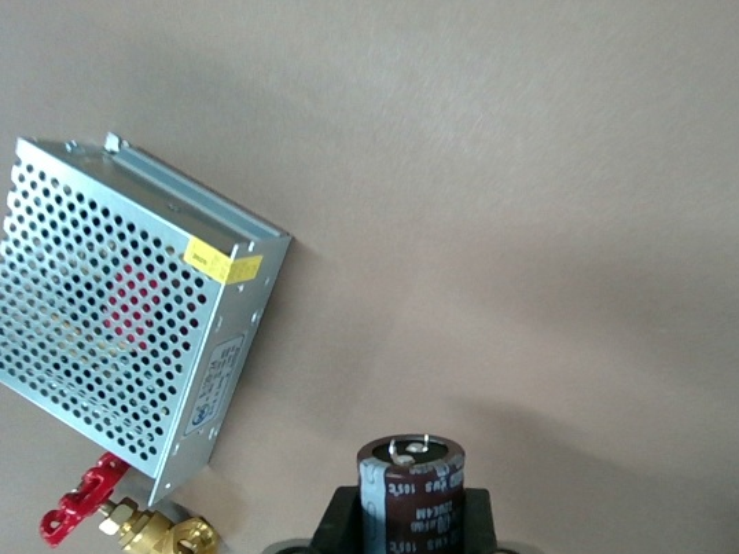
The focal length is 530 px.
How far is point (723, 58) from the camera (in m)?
0.17
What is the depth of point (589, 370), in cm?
20.6
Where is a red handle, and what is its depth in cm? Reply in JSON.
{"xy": [91, 494], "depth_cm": 24.3}
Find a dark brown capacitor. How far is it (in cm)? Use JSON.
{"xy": [412, 529], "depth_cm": 14.2}
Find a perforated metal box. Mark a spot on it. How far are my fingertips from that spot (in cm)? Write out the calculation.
Where the fingertips would meet: pixel (410, 537), depth ≈ 16.4 cm
Perforated metal box: pixel (124, 323), depth ≈ 21.1 cm
Forward = object depth − fingertip depth = 21.1 − 16.4 = 4.7 cm
Right of the fingertips ≈ -11.7 cm
Down from the fingertips ≈ -6.7 cm
Straight-line distance = √(forward² + right² + down²) = √(4.7² + (-11.7)² + (-6.7)²) = 14.3 cm
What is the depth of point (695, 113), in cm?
17.6
